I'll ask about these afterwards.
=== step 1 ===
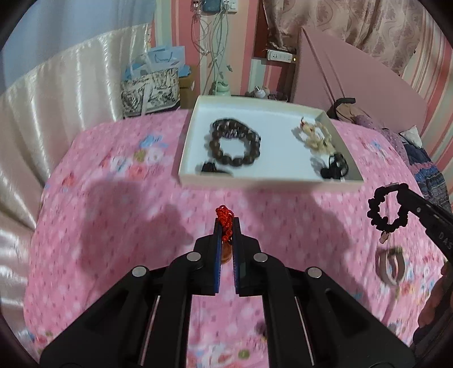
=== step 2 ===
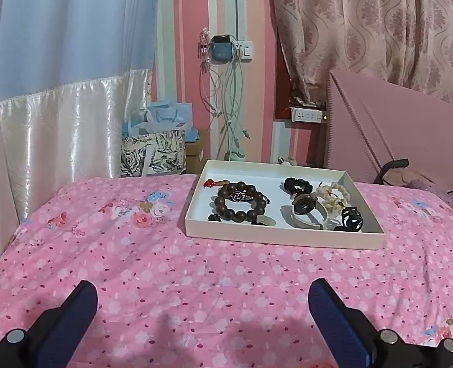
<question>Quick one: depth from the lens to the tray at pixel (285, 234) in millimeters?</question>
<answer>roughly 376 millimeters</answer>
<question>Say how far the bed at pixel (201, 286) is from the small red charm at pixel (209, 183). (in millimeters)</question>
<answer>roughly 268 millimeters</answer>
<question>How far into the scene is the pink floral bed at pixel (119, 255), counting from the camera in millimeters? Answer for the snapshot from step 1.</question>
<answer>roughly 185 millimeters</answer>
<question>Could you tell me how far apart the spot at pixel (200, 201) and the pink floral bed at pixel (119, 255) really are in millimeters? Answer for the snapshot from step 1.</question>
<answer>roughly 142 millimeters</answer>
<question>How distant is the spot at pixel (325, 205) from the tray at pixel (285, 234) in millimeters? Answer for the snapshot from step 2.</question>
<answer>roughly 143 millimeters</answer>
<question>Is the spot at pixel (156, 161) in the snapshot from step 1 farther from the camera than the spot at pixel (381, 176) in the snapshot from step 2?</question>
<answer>no</answer>
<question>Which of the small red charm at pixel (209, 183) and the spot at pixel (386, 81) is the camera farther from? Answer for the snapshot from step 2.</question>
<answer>the spot at pixel (386, 81)</answer>
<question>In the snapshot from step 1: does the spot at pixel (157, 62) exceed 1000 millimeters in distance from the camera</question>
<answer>no</answer>
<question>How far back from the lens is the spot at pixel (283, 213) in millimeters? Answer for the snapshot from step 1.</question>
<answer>roughly 247 millimeters</answer>
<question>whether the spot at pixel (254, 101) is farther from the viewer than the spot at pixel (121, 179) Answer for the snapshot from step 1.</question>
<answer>yes</answer>
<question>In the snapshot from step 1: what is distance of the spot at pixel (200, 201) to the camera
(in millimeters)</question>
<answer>roughly 252 millimeters</answer>
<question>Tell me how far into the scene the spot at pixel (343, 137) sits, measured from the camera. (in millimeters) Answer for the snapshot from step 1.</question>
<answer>roughly 372 millimeters</answer>
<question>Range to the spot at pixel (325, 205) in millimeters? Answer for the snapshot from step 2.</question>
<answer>roughly 470 millimeters</answer>
